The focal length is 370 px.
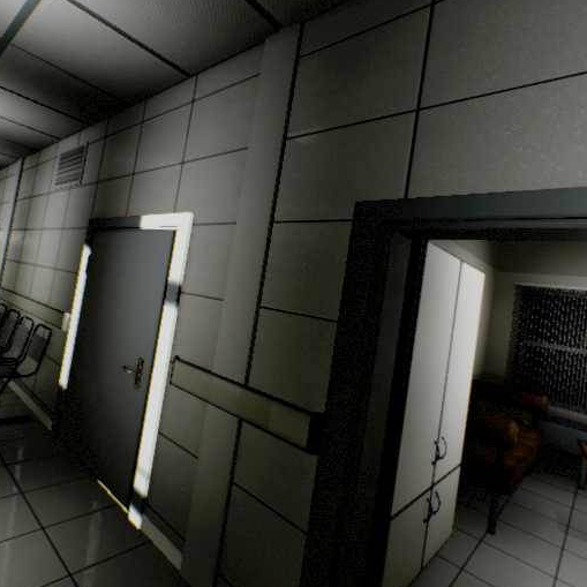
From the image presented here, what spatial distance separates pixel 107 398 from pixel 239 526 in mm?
1695

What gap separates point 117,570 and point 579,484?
16.1ft

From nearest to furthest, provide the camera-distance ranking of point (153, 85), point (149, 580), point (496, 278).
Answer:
point (149, 580)
point (153, 85)
point (496, 278)

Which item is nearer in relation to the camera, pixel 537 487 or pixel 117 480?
pixel 117 480

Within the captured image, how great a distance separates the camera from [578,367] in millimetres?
4939

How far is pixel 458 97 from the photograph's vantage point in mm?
1469

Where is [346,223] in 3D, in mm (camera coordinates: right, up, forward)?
(257, 343, 1766)

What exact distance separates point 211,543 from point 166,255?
1860 millimetres

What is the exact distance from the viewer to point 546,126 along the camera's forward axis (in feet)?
4.12

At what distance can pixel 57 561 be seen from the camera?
221 cm

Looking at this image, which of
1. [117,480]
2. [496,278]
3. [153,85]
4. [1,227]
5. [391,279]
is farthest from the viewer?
[1,227]

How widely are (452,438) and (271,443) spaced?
146 centimetres

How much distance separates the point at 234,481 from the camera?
2076mm

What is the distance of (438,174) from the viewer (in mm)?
1491

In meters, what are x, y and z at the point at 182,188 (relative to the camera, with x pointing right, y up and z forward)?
(-0.83, 0.80, 2.78)

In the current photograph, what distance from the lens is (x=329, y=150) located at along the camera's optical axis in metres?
1.88

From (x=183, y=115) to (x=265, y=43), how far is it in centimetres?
94

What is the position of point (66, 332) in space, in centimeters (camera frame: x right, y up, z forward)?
(-239, -40, 396)

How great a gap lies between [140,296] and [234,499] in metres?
1.67

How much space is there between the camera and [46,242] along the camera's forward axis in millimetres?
4777

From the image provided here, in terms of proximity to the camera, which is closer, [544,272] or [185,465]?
[185,465]

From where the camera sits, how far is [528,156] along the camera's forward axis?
4.21 ft

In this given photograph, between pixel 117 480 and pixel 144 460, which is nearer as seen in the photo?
pixel 144 460
